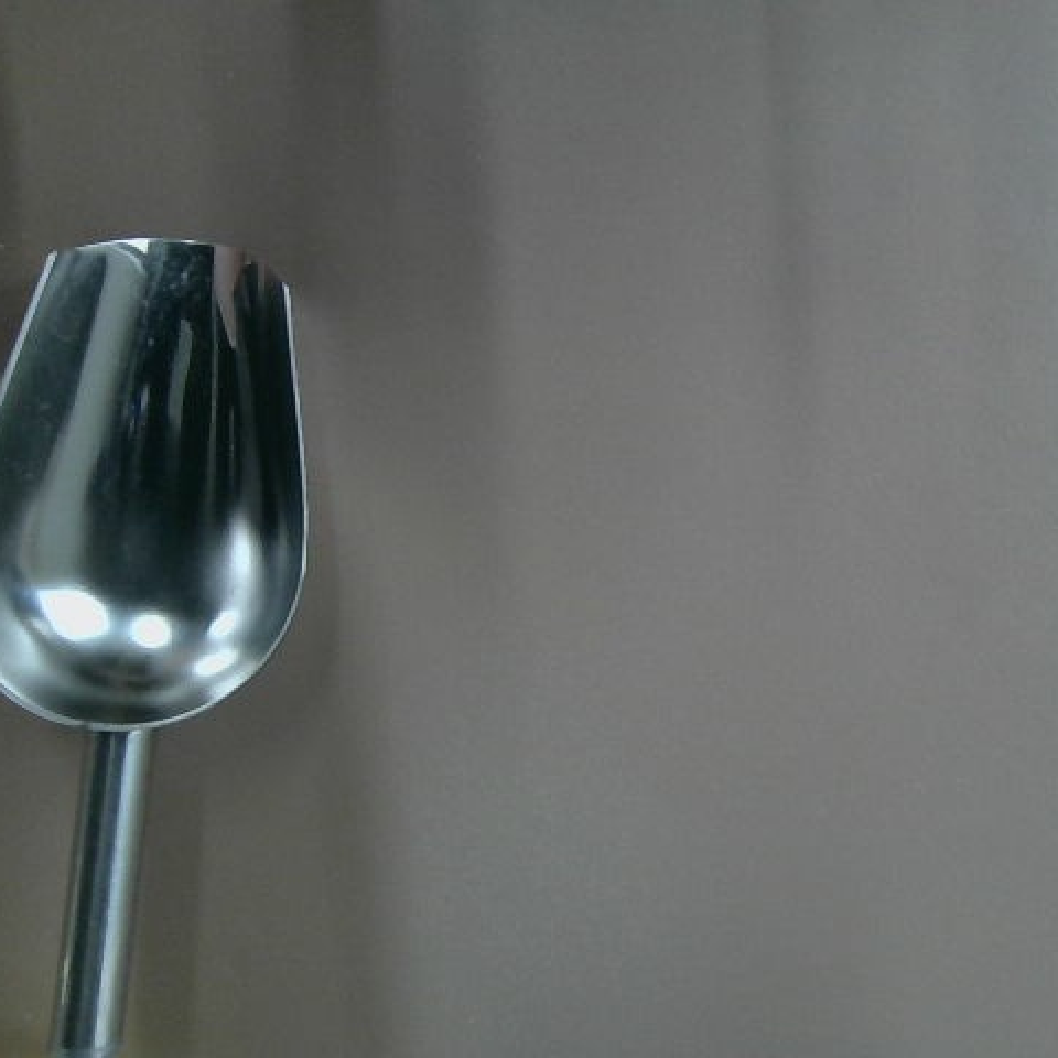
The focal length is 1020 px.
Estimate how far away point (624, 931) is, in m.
0.351
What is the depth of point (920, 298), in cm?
33.9
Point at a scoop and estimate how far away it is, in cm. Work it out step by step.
Pixel: (128, 486)
Opposite edges: (128, 241), (128, 944)
Size in pixels = 944 - 241 = 703 px
Actual size: about 20.2 cm
Depth = focal length * actual size / size in pixels = 1020 * 20.2 / 703 = 29.3 cm
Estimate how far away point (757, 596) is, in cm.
34.4
